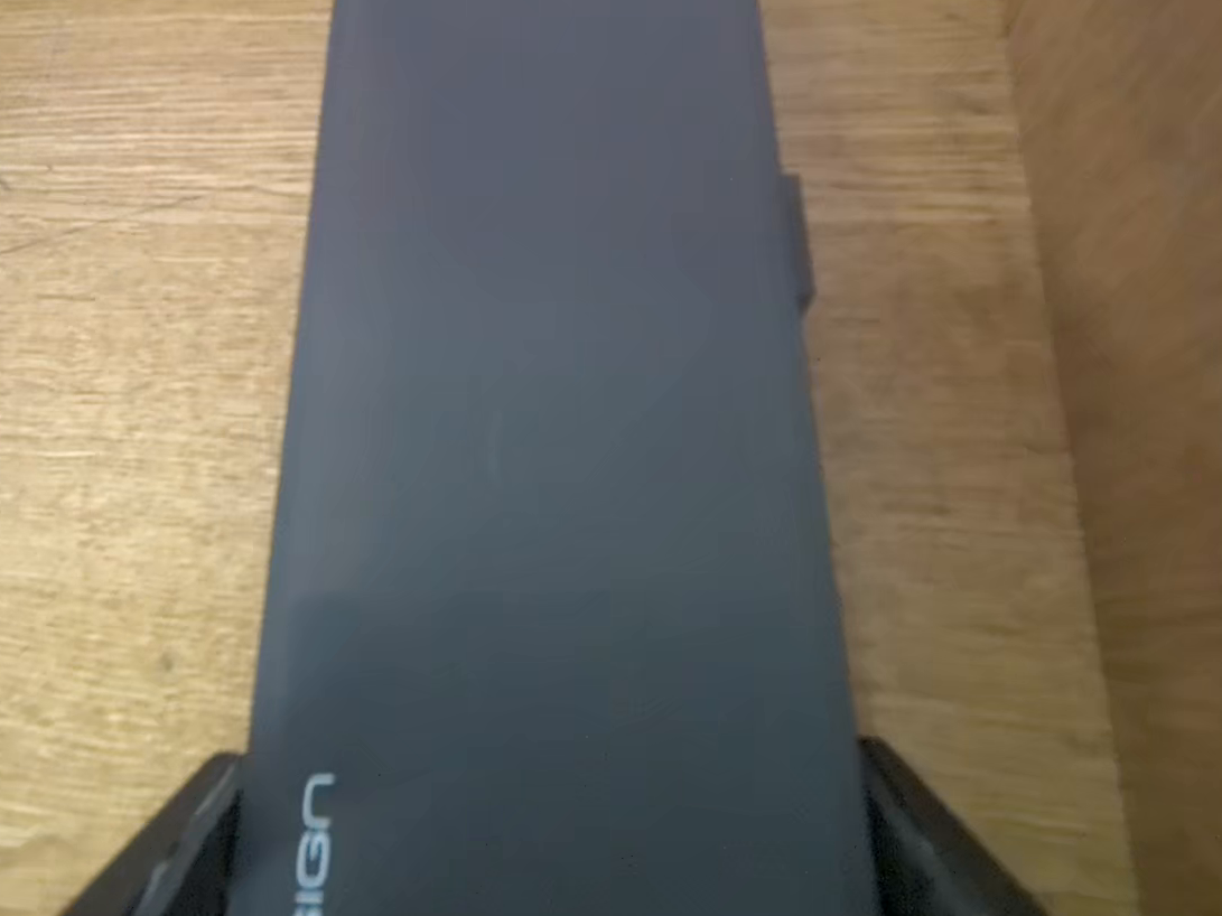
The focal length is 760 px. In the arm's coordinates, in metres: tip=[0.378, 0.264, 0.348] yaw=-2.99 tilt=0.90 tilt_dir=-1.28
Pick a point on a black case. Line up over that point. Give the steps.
Black case: at (558, 347)
Going straight down, the gripper lands at: (533, 798)
Offset right in the picture ≈ 0.007 m
Offset up in the picture ≈ 0.050 m
Picture right, in the arm's axes = (cos(yaw), sin(yaw)) = (cos(-2.99), sin(-2.99)) = (-0.989, -0.151)
Picture up, in the arm's axes = (-sin(yaw), cos(yaw)) = (0.151, -0.989)
Move = offset right × picture right + offset up × picture up = 0.007 × (-0.989, -0.151) + 0.050 × (0.151, -0.989) = (0.001, -0.051) m
Target = tip + move = (0.378, 0.264) + (0.001, -0.051) = (0.379, 0.213) m
Distance to move = √(0.001² + (-0.051)²) = 0.051 m
Already lined up (within 0.02 m)? 0.051 ≥ 0.02, so no
